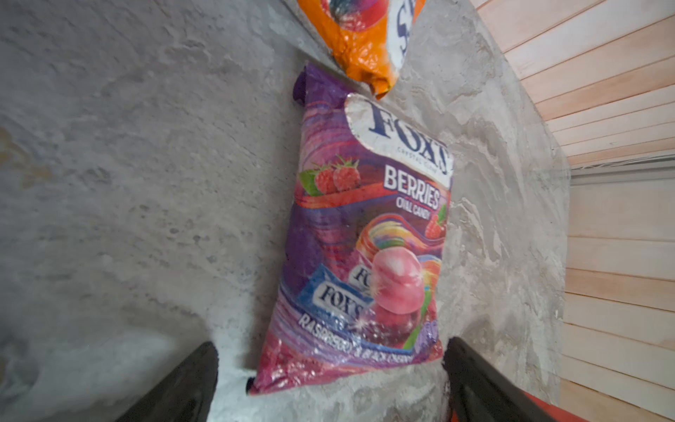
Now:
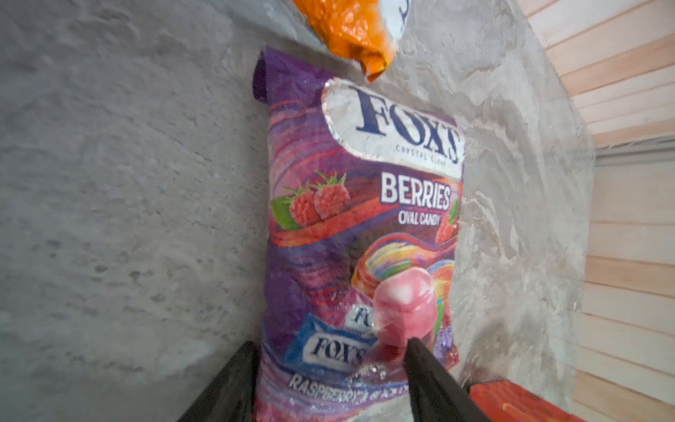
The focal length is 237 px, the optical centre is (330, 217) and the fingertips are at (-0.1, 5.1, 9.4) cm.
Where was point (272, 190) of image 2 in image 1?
[302, 165]
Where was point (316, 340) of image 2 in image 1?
[325, 287]
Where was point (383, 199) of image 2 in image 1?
[385, 185]
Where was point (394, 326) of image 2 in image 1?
[387, 292]
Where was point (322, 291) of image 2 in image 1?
[333, 247]
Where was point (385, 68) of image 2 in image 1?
[388, 90]
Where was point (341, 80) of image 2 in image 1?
[359, 95]
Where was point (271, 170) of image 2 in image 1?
[303, 150]
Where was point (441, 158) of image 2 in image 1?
[433, 166]
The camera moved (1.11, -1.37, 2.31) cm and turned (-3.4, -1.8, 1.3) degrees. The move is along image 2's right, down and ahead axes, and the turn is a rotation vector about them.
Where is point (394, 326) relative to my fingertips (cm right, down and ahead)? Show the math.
Match in image 1: (387, 292)
Lens distortion: small
With the camera's turn undone = (387, 292) rotated by (3.4, 1.8, -1.3) degrees = (395, 276)
Shift in y = 276 - 326 = -50 px
Pixels from centre = 276 - 217 = 59 px
Depth = (focal length × move down - pixels from centre × move ahead) / shift = (237 × (-1.37) - 59 × 2.31) / (-50) = (-324.69 - 136.29) / (-50) = -460.98 / (-50) = 9.2 cm
Right of the camera ≈ 2.5 cm
Down from the camera ≈ 4.0 cm
Offset = (right, down, depth) - fingertips = (2.5, 4.0, 9.2) - (-0.1, 5.1, 9.4) = (2.6, -1.1, -0.2) cm
Would closing now pinch that exact spot? maybe
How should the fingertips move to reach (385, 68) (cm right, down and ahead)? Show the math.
Match in image 1: (388, 90)
Lens distortion: small, but non-square pixels can throw off triangulation
Depth by eye ≈ 10.2 cm
Right of the camera ≈ 2.3 cm
Down from the camera ≈ -6.0 cm
Offset = (right, down, depth) - fingertips = (2.3, -6.0, 10.2) - (-0.1, 5.1, 9.4) = (2.4, -11.1, 0.8) cm
Would closing now pinch that exact spot? no
